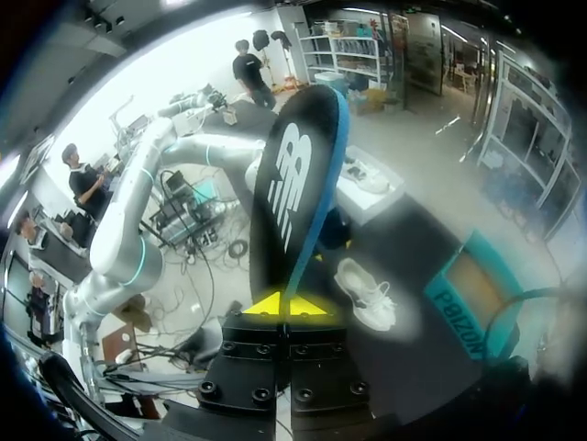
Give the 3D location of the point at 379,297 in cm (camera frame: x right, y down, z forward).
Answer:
(28.8, 23.3, 52.7)

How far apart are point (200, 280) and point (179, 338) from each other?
0.630m

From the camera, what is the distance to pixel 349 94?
254.8cm

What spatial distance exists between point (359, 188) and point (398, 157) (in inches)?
67.95

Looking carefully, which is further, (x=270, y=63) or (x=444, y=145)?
(x=270, y=63)

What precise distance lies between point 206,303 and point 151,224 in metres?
1.611

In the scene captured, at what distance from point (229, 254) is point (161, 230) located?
2.651 feet

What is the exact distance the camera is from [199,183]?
2579 millimetres

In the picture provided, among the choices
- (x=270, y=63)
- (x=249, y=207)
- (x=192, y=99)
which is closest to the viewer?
(x=249, y=207)

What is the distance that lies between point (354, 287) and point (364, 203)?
42.4 cm

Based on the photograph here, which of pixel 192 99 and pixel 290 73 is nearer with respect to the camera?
pixel 192 99

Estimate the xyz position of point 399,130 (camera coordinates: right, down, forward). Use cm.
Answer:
(174.5, -144.2, 239.7)

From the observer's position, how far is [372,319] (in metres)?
0.512

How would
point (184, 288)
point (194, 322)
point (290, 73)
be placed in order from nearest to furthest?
point (194, 322) < point (184, 288) < point (290, 73)

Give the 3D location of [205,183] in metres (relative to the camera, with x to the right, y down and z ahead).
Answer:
(-1.175, -0.569, 2.584)

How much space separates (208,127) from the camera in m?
1.947

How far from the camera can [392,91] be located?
2520 mm

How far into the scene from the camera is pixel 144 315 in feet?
4.709

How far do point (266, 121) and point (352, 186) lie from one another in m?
1.127

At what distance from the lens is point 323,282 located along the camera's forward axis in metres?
0.678

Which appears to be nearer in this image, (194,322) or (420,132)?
(194,322)

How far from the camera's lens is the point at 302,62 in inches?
147.17

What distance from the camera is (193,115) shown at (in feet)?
10.712
